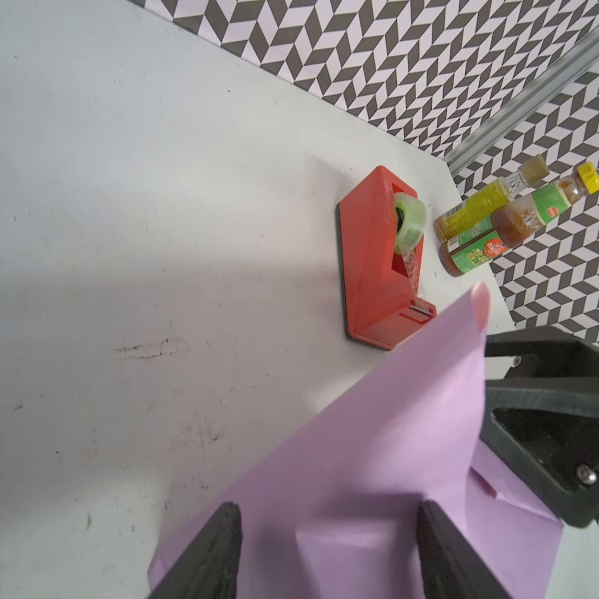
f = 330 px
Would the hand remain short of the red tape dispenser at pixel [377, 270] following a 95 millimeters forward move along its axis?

yes

